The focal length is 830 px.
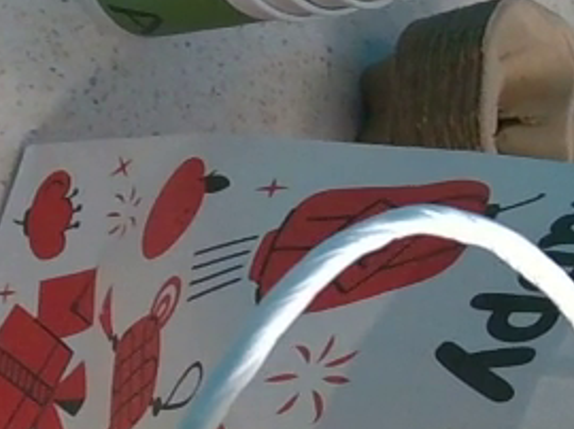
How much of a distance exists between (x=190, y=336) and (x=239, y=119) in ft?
0.817

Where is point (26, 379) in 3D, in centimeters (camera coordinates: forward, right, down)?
(27.6, -9.0, 5.7)

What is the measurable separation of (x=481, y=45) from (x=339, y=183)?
0.260 m

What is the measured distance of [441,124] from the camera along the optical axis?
0.456 meters

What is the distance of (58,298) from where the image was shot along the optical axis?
0.926 ft

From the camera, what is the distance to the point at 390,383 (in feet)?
0.527

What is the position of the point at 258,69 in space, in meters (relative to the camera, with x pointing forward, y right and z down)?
(0.465, -0.017, -0.080)

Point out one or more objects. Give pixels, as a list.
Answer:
- white cord handle [417,226]

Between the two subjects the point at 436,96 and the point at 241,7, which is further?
the point at 436,96

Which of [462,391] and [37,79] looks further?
[37,79]

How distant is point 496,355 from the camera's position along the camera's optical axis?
0.500 ft

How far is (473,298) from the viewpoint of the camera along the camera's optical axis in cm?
16.2

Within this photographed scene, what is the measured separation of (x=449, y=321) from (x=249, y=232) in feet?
0.247

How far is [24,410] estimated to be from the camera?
26.8cm

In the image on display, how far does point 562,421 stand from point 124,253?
0.158 metres

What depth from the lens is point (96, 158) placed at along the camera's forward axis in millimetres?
303

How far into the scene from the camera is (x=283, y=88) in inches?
18.85

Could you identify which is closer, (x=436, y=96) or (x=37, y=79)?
(x=37, y=79)
